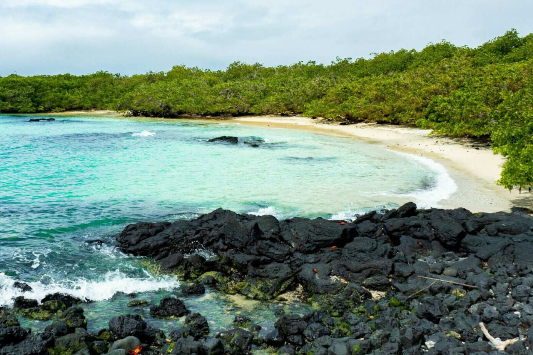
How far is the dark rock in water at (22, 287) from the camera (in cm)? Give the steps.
Edges: (14, 281), (31, 291)
Real span ≈ 33.0 cm
Apparent span = sqrt((31 - 14)^2 + (291 - 281)^2) = 20 px
Focal length ≈ 440 px
Distance from the camera = focal length * real span / apparent span = 440 * 33.0 / 20 = 726.0 cm
